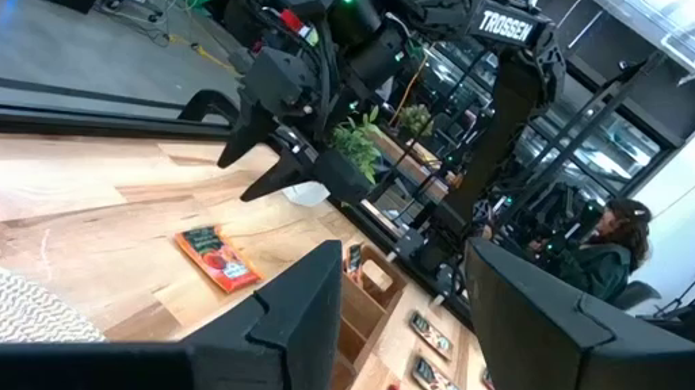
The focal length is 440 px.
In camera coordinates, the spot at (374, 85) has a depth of 39 cm.
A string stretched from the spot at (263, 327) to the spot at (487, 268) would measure 5 cm.
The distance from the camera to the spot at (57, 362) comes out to 4 cm.
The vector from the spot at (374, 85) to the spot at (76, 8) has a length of 334 cm.
